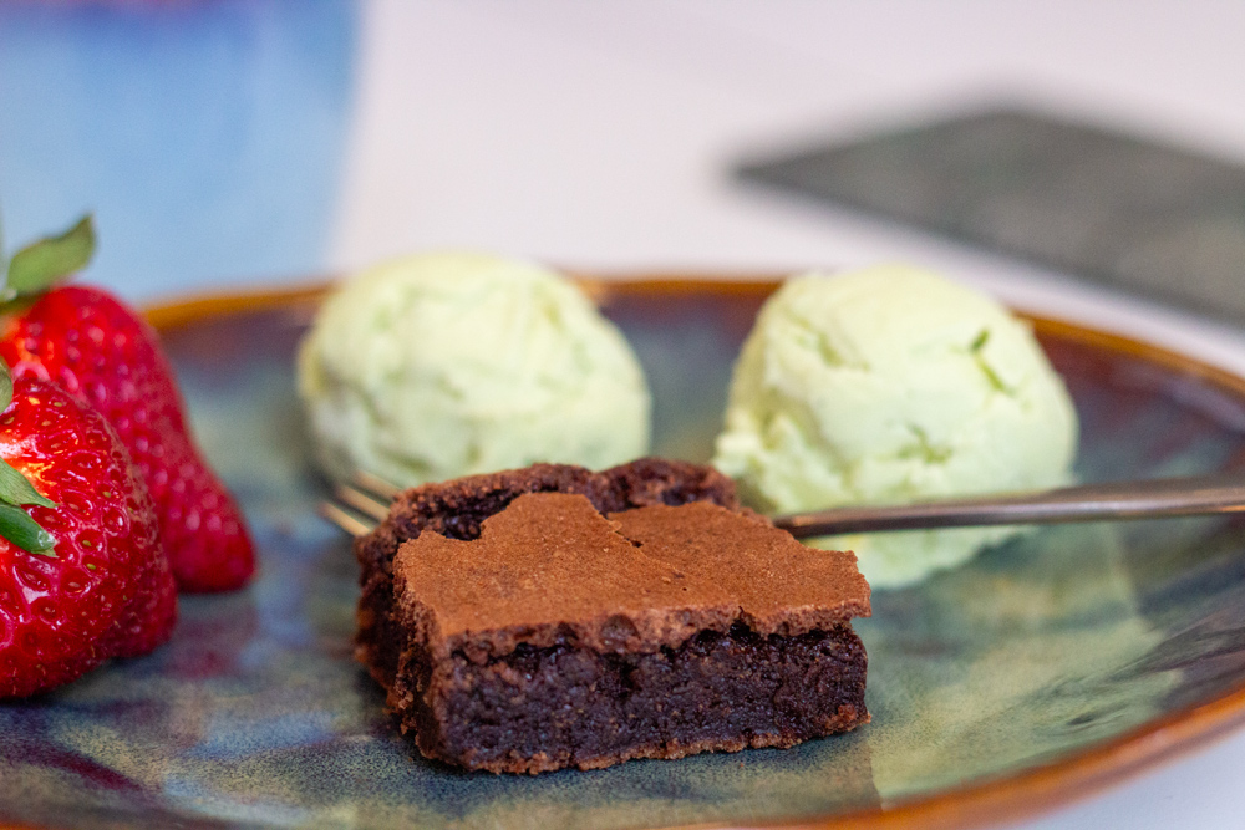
how far is the green ice cream scoop located at [893, 408] from the point at [136, 61] in real life
Report lengths in centimetres.

14.7 cm.

Is the point at [136, 61] nearer to the camera than the green ice cream scoop located at [893, 408], or the other way round?

The green ice cream scoop located at [893, 408].

How far does the camera sit from the chocolate brownie (centimetres)?

23.9 cm.

Under 22 cm from the camera, the point at [494, 305]?

No.

Report the depth value at the point at [959, 413]. Report lengths in centimetres.

29.6 cm.

In this picture, how far from the camera is the point at [321, 660] (centimetres)?

27.1 cm.

